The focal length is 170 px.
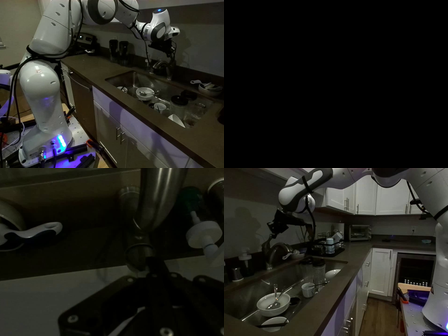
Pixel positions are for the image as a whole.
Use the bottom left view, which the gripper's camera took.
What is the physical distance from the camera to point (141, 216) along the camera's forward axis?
0.558 feet

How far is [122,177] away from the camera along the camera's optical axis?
31.6 cm

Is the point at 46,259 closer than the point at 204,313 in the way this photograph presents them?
No

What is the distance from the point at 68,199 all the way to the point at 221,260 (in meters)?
0.301

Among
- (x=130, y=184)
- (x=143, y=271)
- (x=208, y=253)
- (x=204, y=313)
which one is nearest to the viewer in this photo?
(x=204, y=313)

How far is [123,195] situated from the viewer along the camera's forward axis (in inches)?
12.86

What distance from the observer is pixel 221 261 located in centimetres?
25.8

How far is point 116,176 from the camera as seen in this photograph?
314mm

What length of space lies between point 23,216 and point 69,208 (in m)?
0.102

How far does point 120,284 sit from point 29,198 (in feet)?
1.019

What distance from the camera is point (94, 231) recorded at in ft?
1.369

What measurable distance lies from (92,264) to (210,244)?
23.8 centimetres

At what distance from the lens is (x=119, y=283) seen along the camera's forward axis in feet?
0.383

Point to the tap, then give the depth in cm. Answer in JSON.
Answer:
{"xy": [154, 212], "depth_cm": 15.0}

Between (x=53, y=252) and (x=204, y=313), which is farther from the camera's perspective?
(x=53, y=252)

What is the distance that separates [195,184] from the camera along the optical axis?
0.333m

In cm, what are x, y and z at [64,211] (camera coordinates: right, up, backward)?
(-10.0, 8.7, -37.5)

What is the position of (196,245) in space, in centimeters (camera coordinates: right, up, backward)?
(15.6, 1.2, -30.8)
